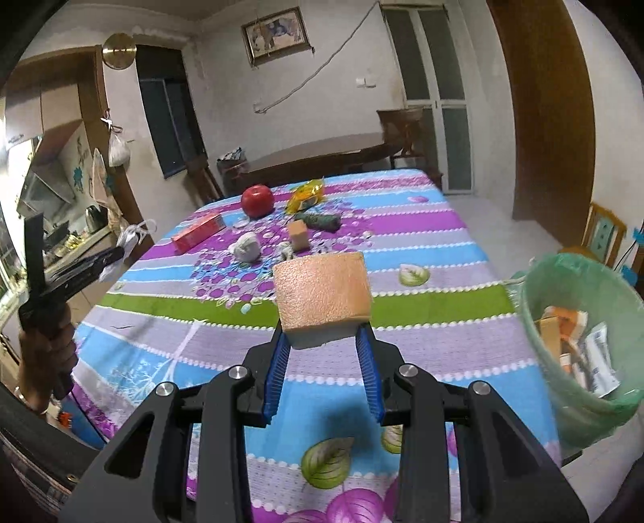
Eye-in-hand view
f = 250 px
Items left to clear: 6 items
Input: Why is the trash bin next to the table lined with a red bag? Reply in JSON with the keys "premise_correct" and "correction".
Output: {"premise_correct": false, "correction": "The bag lining the bin is green, not red."}
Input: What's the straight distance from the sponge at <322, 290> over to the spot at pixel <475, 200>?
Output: They're about 258.5 cm apart.
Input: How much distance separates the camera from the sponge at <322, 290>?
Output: Roughly 11.4 cm.
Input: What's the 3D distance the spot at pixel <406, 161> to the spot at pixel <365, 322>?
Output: Roughly 233.1 cm.
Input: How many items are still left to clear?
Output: There are 6 items left to clear.
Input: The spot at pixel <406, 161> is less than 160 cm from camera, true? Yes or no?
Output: No.
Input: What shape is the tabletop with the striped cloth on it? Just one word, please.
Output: Rectangular
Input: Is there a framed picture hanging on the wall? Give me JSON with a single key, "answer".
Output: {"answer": "yes"}
